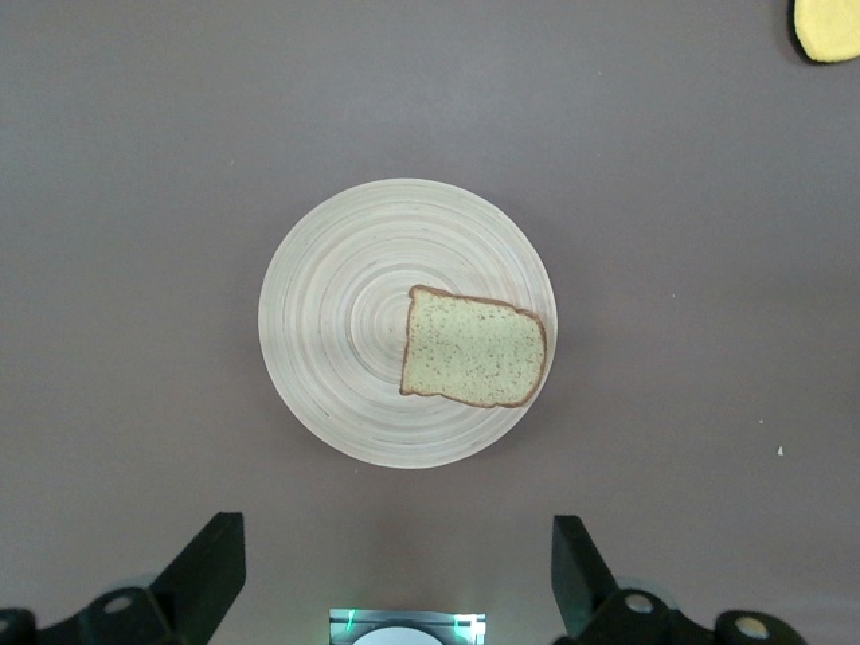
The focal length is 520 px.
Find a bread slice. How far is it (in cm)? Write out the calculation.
Position in the image: (476, 350)
Opposite edges: (407, 339), (545, 362)
Size in pixels = √((545 − 407)² + (362 − 339)²) = 140 px
Actual size ≈ 13.9 cm
Distance from the camera = focal length × actual size / size in pixels = 520 × 13.9 / 140 = 51.6 cm
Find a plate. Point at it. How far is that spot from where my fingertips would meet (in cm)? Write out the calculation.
Where the fingertips would meet: pixel (401, 525), depth ≈ 16.4 cm
Plate: pixel (386, 235), depth ≈ 51.3 cm
Ahead = object depth − fingertip depth = 51.3 − 16.4 = 34.9 cm
Right of the fingertips ≈ -3.7 cm
Down from the fingertips ≈ -15.3 cm
Total distance = √(ahead² + right² + down²) = √(34.9² + (-3.7)² + (-15.3)²) = 38.3 cm
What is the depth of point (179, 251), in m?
0.543
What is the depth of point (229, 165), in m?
0.522
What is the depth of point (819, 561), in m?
0.612
